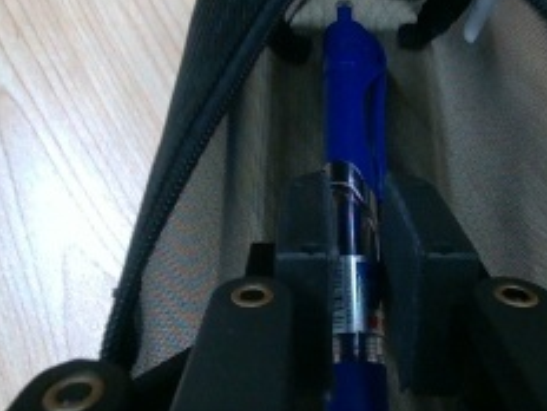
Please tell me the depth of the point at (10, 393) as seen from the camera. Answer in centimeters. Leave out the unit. 15.1
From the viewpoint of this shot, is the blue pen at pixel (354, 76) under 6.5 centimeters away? nope
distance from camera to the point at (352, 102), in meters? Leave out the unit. 0.132
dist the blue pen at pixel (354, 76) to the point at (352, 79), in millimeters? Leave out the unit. 1
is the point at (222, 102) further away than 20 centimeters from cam nope
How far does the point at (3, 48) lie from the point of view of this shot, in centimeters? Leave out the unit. 17.7
